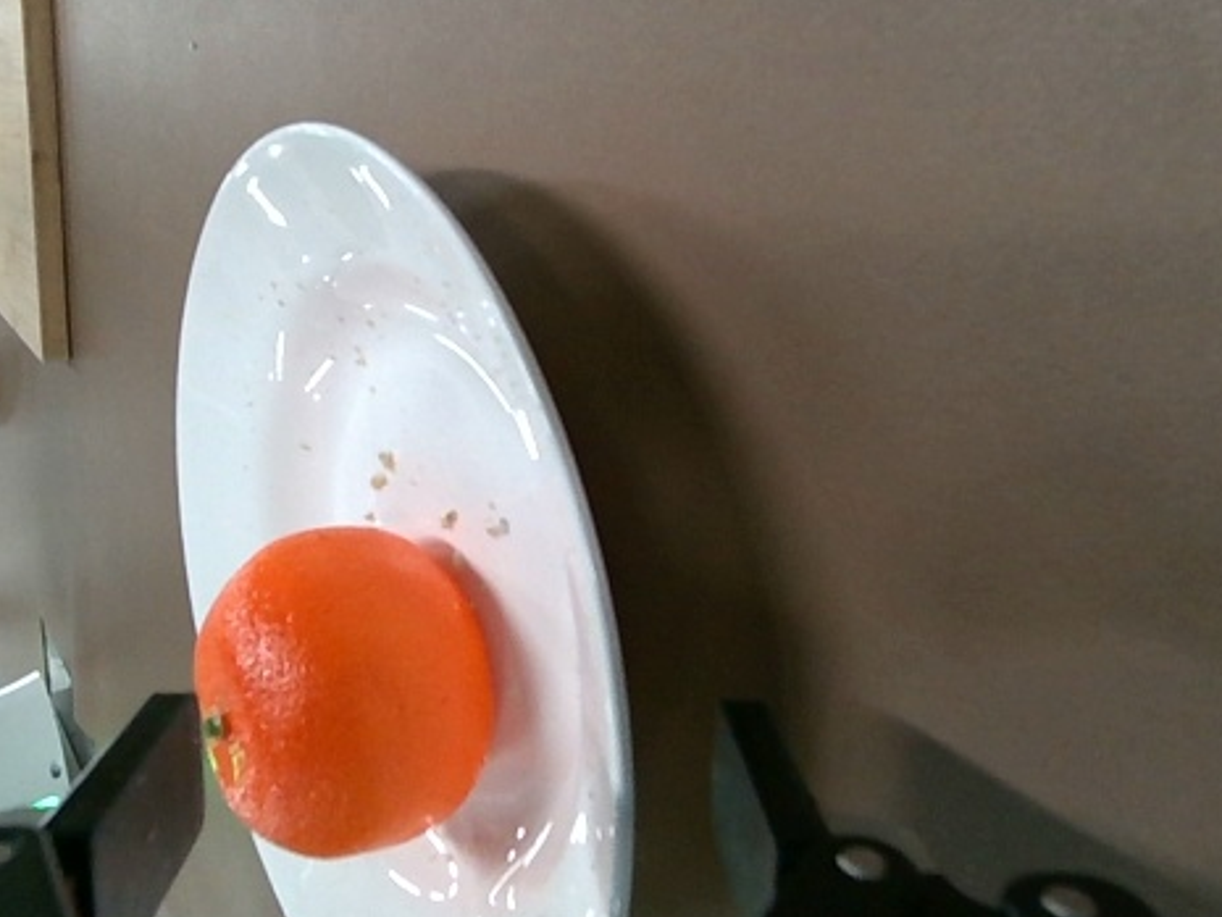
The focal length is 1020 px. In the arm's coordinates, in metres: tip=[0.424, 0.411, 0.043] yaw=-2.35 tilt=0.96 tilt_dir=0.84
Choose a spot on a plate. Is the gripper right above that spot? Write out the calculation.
Plate: pixel (342, 361)
Going straight down, the gripper lands at: (688, 655)
Error right in the image ≈ -0.121 m
Error up in the image ≈ 0.042 m
Image right, in the arm's axes = (cos(yaw), sin(yaw)) = (cos(-2.35), sin(-2.35)) = (-0.703, -0.711)
Image up, in the arm's axes = (-sin(yaw), cos(yaw)) = (0.711, -0.703)
Move = error right × image right + error up × image up = -0.121 × (-0.703, -0.711) + 0.042 × (0.711, -0.703) = (0.115, 0.057) m
New position = tip + move = (0.424, 0.411) + (0.115, 0.057) = (0.539, 0.468) m
Length of the move = √(0.115² + 0.057²) = 0.128 m
Lined up (within 0.02 m)? 0.128 ≥ 0.02, so no
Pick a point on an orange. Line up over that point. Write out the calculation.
Orange: pixel (342, 689)
Going straight down, the gripper lands at: (688, 655)
Error right in the image ≈ -0.050 m
Error up in the image ≈ -0.013 m
Image right, in the arm's axes = (cos(yaw), sin(yaw)) = (cos(-2.35), sin(-2.35)) = (-0.703, -0.711)
Image up, in the arm's axes = (-sin(yaw), cos(yaw)) = (0.711, -0.703)
Move = error right × image right + error up × image up = -0.050 × (-0.703, -0.711) + (-0.013) × (0.711, -0.703) = (0.026, 0.045) m
New position = tip + move = (0.424, 0.411) + (0.026, 0.045) = (0.450, 0.456) m
Length of the move = √(0.026² + 0.045²) = 0.052 m
Already lined up (within 0.02 m)? 0.052 ≥ 0.02, so no
